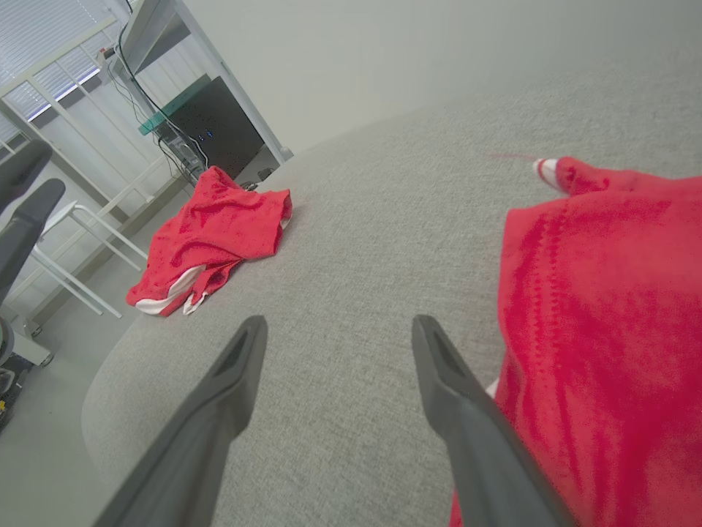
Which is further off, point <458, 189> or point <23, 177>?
point <458, 189>
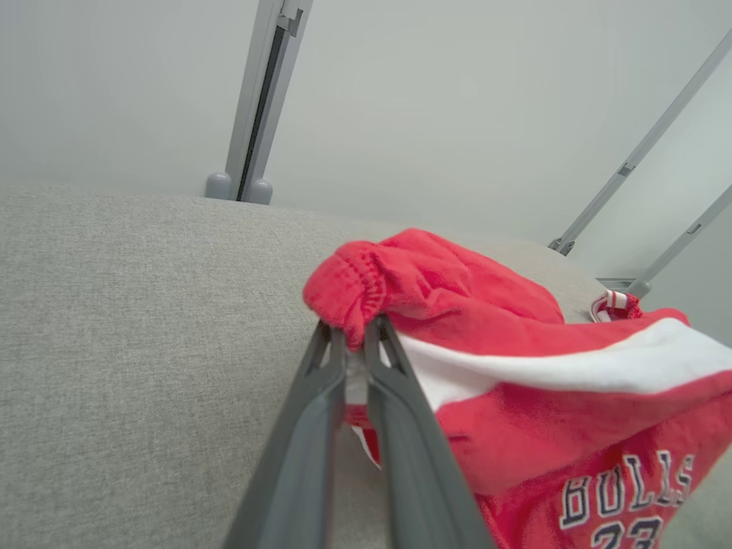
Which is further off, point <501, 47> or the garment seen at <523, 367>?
point <501, 47>
